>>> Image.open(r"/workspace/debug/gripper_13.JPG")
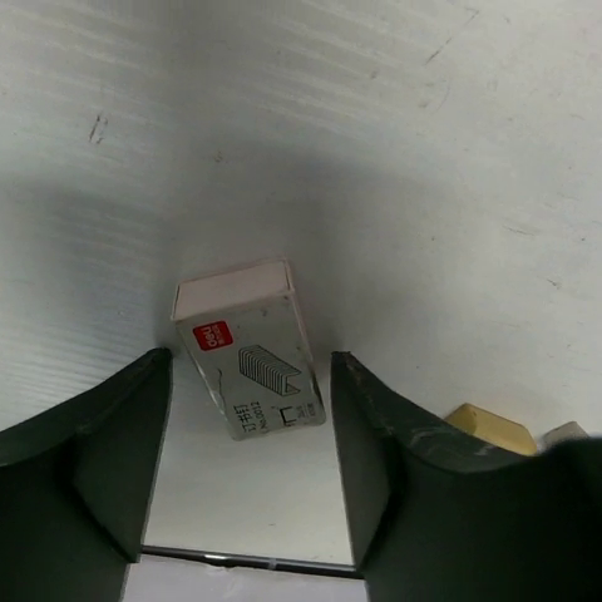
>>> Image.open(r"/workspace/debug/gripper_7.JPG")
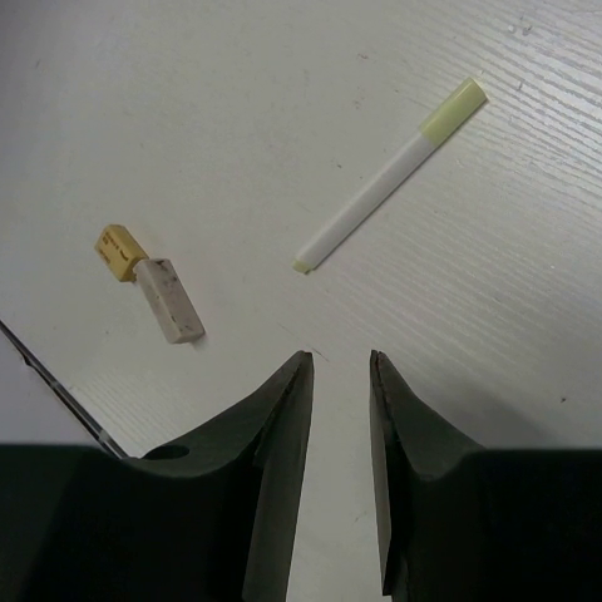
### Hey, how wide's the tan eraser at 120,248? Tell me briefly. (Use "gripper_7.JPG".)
The tan eraser at 120,248 is approximately 0.9 in in width.

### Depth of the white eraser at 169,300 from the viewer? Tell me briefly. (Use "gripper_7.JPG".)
Along the camera's viewing axis, the white eraser at 169,300 is 11.5 in out.

